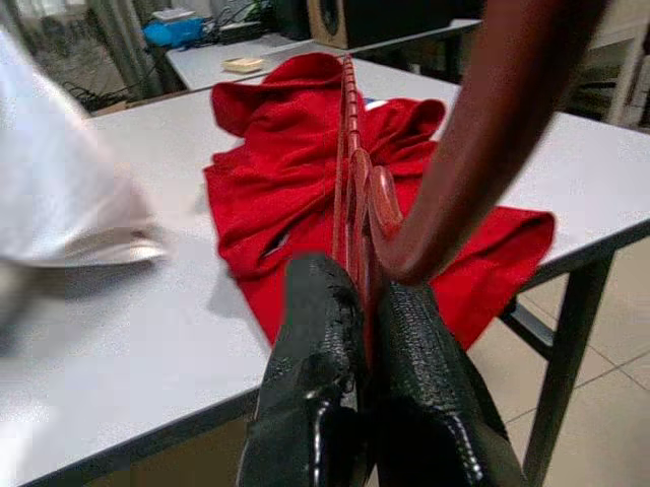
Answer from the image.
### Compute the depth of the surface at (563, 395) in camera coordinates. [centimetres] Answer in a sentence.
The surface at (563, 395) sits about 48.6 centimetres away.

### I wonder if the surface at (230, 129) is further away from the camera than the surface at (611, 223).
Yes.

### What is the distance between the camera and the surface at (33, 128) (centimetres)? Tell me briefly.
24.7 centimetres.

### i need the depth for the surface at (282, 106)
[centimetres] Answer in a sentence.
The depth is 35.8 centimetres.

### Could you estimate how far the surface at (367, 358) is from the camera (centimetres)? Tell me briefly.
Maybe 6.9 centimetres.

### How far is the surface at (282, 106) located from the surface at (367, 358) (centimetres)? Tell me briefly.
Around 32.2 centimetres.

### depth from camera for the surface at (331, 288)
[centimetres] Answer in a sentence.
The camera is 7.0 centimetres from the surface at (331, 288).

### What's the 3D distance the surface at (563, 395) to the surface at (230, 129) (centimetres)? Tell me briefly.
47.9 centimetres

